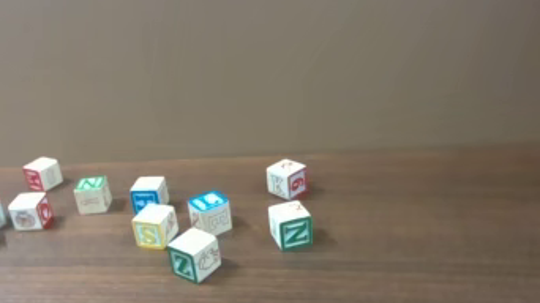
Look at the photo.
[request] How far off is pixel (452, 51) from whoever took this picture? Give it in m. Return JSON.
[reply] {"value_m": 0.582}
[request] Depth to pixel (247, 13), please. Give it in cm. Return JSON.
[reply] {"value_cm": 58.3}
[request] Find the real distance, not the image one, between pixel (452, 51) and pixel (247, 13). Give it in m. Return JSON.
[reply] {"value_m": 0.230}
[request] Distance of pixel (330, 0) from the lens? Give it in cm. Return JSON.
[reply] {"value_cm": 57.1}
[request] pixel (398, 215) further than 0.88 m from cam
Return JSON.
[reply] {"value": false}
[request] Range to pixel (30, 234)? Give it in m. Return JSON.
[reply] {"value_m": 0.506}
